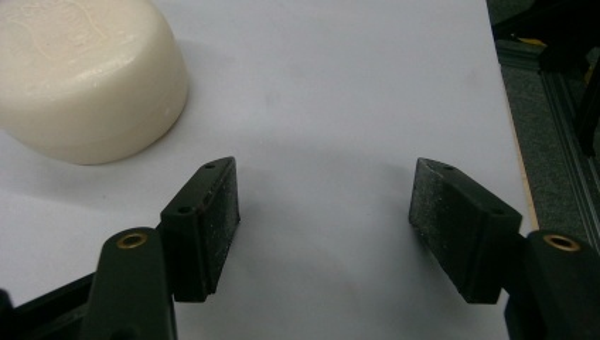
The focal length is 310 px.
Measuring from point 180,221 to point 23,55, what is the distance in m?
0.08

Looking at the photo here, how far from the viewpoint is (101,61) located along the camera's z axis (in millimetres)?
92

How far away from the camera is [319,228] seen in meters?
0.11

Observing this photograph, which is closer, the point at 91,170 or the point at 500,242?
the point at 500,242

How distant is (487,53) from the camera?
0.502 ft

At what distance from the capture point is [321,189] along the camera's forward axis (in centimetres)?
11.5

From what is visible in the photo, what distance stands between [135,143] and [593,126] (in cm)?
133.0

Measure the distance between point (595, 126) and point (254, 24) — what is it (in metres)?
1.27

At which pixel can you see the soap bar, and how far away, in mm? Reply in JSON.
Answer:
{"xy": [85, 75], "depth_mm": 89}

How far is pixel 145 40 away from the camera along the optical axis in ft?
0.32

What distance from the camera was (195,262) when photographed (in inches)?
2.56

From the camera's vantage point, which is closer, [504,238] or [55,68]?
[504,238]

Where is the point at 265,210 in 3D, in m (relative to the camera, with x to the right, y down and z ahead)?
(-0.012, 0.015, 0.110)

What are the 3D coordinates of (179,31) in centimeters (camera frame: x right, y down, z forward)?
(-6.0, -6.9, 15.3)

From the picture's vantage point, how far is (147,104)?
0.10 metres

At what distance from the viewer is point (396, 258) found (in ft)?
0.34

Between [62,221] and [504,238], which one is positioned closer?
[504,238]

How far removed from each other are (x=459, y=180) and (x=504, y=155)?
0.217 ft
